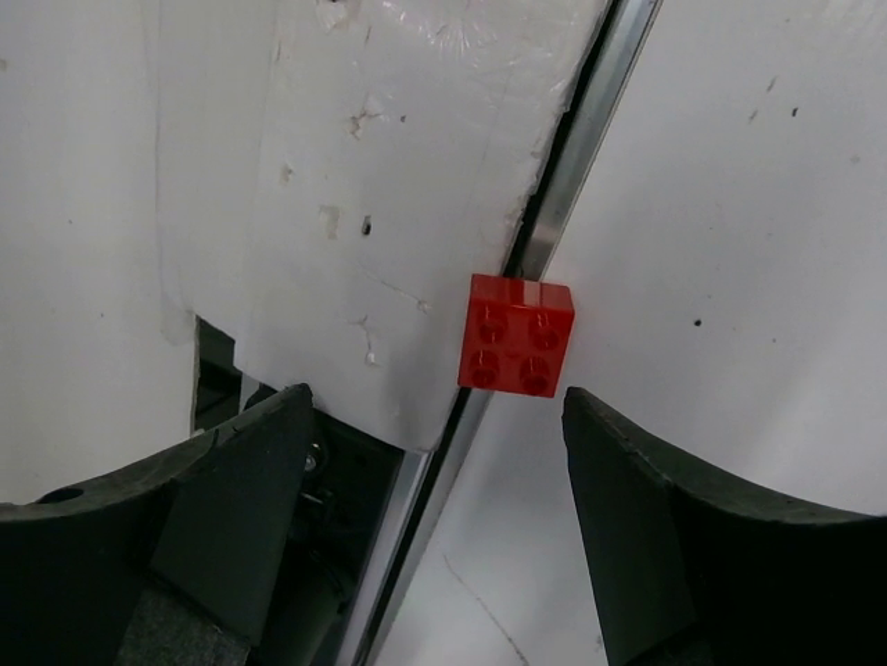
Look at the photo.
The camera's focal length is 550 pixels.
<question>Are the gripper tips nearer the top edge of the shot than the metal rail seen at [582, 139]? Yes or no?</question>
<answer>No.</answer>
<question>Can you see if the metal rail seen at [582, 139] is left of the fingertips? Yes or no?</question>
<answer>No.</answer>
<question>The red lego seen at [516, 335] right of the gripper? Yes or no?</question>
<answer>Yes.</answer>
